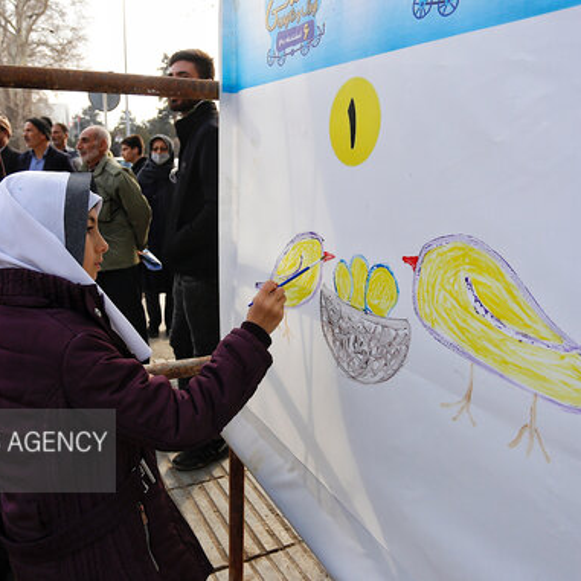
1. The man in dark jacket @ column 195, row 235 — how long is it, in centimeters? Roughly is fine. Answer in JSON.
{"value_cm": 181}
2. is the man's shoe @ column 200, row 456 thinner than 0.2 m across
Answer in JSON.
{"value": true}
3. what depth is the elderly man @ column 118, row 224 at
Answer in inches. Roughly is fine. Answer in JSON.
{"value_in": 156}
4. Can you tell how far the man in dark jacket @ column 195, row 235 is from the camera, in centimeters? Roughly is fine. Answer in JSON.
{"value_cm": 284}
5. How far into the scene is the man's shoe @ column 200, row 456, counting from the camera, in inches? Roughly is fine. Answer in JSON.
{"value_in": 125}
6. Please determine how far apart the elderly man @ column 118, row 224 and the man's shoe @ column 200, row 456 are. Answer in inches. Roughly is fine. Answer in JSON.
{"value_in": 59}
